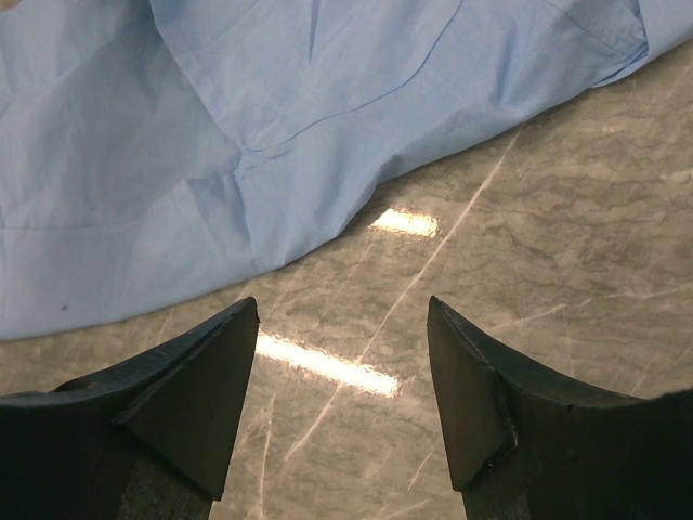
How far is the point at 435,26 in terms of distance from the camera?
0.883 feet

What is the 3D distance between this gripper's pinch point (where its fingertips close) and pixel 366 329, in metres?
0.157

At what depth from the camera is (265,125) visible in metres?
0.328

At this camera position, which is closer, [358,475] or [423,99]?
[423,99]

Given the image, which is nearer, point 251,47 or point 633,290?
point 633,290

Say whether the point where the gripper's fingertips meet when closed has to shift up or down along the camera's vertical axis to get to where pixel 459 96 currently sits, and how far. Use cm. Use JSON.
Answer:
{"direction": "up", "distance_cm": 11.4}

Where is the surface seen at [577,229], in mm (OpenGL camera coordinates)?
(138, 18, -262)

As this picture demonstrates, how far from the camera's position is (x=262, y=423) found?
1.062ft

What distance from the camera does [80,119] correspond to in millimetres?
409

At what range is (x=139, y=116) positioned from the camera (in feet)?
1.263

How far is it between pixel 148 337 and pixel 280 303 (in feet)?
0.432

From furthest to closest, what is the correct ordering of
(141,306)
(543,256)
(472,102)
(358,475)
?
1. (141,306)
2. (358,475)
3. (543,256)
4. (472,102)

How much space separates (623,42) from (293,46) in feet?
0.739

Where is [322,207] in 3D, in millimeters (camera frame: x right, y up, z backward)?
(-23, 35, -298)

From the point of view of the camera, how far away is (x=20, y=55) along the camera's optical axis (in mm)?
444

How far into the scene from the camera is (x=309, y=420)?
0.312 meters

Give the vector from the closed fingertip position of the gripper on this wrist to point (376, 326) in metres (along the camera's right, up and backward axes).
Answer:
(0.020, -0.030, -0.150)

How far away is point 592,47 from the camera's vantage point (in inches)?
9.26

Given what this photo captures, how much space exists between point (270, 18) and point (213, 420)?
0.336 m

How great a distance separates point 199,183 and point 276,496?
0.797 ft

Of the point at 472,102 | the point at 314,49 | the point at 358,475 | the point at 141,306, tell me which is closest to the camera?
the point at 472,102

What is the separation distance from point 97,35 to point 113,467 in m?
0.477

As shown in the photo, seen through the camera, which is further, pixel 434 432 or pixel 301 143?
pixel 301 143

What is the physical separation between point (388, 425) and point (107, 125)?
0.366 m

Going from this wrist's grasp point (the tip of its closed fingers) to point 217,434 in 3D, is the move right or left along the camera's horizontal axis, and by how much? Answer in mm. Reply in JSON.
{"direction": "left", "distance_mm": 30}

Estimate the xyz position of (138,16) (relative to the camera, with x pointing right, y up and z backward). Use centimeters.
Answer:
(-20.3, 22.5, -39.3)

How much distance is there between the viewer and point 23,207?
427mm
